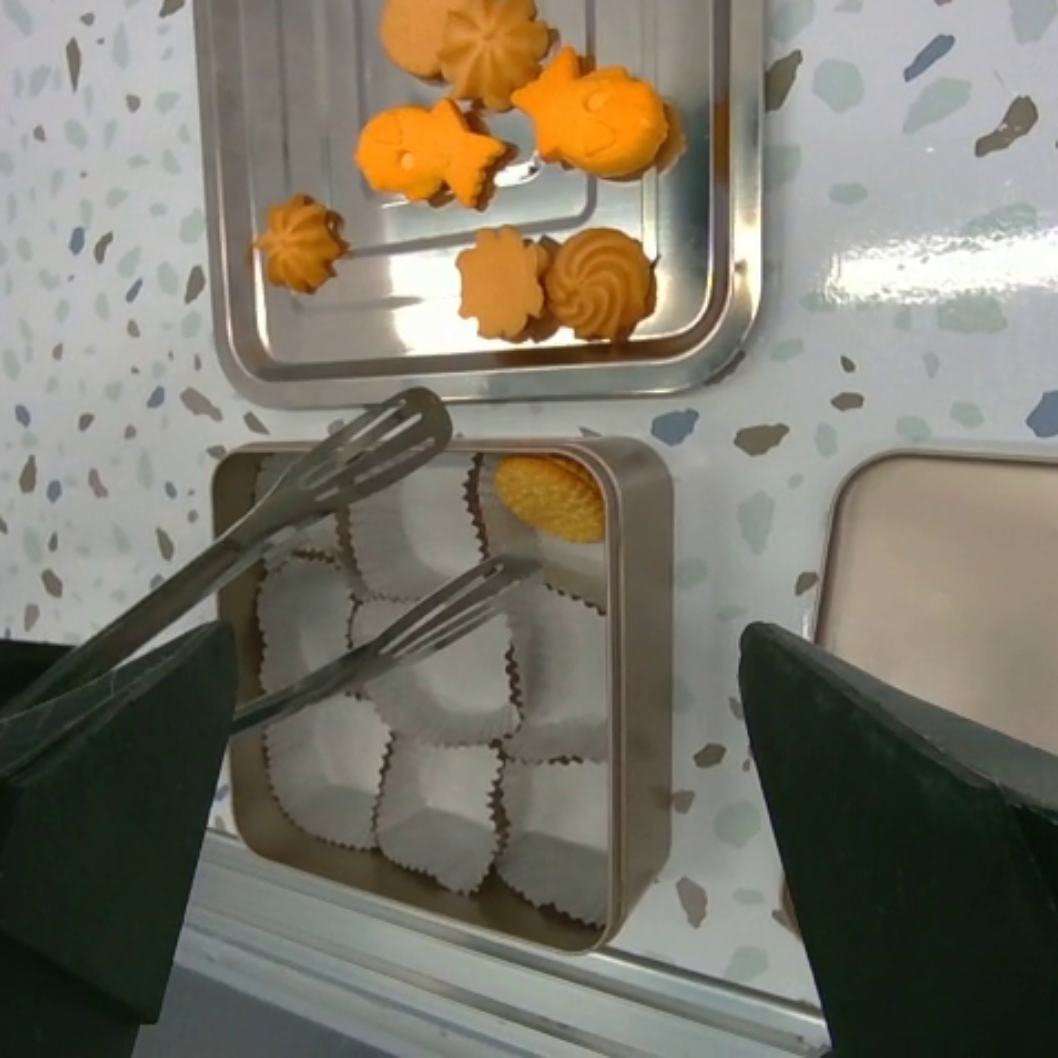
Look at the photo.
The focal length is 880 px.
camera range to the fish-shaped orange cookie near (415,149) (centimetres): 34.5
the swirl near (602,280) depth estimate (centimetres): 31.7
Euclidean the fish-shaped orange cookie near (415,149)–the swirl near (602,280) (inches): 3.8
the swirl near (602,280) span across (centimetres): 3.9
